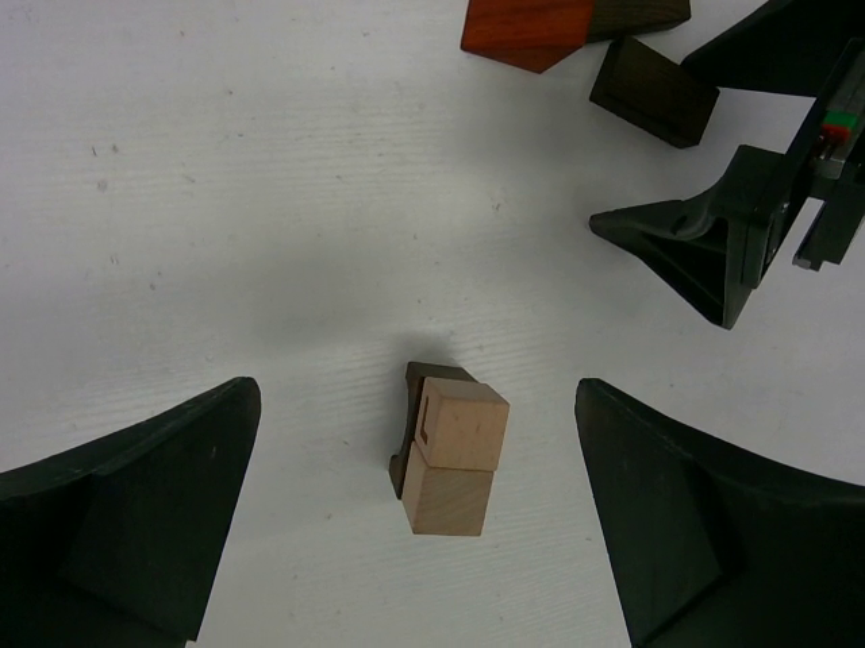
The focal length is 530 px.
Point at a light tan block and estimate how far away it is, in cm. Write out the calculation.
Pixel: (446, 500)
Opposite edges: (405, 486), (487, 502)
Apparent size = √((487 - 405)² + (502 - 486)²) = 84 px
Actual size ≈ 3.6 cm
Depth = focal length · actual size / apparent size = 530 · 3.6 / 84 = 22.7 cm
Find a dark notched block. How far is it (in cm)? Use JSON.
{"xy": [641, 87], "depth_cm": 25.2}
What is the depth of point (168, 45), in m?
0.215
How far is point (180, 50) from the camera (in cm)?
21.6
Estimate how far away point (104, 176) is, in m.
0.217
